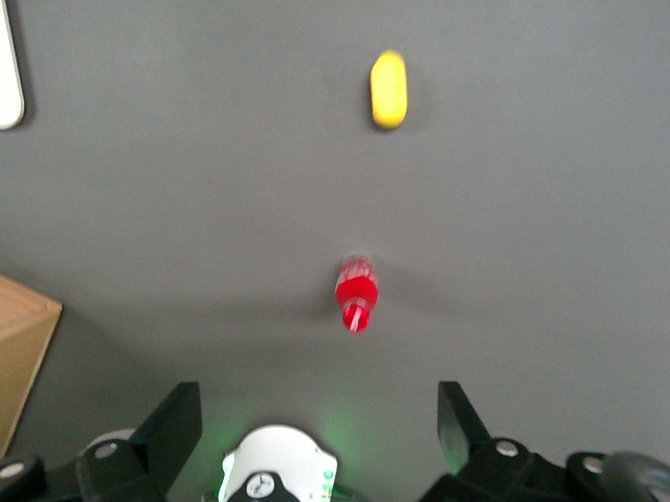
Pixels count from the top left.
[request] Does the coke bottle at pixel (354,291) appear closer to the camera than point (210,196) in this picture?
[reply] Yes.
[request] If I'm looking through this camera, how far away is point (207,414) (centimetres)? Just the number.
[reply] 65.3
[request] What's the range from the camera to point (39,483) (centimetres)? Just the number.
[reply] 9.6
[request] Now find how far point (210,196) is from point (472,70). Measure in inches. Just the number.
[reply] 15.4
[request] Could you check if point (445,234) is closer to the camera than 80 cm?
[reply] Yes.
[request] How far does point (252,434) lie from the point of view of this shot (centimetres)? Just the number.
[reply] 64.1
